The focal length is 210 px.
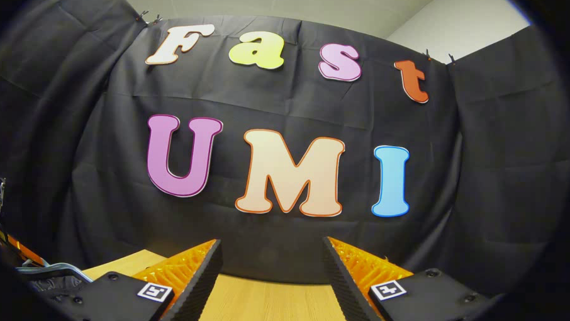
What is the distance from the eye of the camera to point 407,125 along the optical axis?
0.772 metres

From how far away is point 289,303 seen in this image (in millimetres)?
514

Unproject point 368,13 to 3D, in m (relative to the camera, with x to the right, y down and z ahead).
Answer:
(1.010, -1.898, 1.564)

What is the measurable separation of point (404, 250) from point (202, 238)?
85.4 cm

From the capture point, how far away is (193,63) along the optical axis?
2.284 ft

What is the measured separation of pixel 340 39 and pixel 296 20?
10.72 inches

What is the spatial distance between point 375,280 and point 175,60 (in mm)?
983

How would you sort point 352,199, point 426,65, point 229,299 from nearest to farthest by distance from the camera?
1. point 229,299
2. point 352,199
3. point 426,65

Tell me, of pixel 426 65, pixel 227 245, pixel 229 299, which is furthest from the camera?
pixel 426 65

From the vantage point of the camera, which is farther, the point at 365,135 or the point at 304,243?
the point at 365,135

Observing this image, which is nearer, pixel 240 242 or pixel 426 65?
pixel 240 242

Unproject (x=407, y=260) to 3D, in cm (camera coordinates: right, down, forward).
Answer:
(60.2, 55.9, 72.7)

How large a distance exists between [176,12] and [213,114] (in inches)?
98.25

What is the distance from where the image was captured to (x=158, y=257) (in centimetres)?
60.2

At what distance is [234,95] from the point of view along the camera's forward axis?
0.690 metres

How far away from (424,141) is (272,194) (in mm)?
736

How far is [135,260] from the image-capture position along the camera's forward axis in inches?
20.38

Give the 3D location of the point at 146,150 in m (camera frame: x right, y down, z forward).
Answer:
(-0.510, -0.038, 0.612)

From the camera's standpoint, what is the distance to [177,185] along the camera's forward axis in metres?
0.604

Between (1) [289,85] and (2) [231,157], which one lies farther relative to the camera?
(1) [289,85]

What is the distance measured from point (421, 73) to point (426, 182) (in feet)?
2.189

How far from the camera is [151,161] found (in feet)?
1.984

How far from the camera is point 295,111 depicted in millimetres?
723
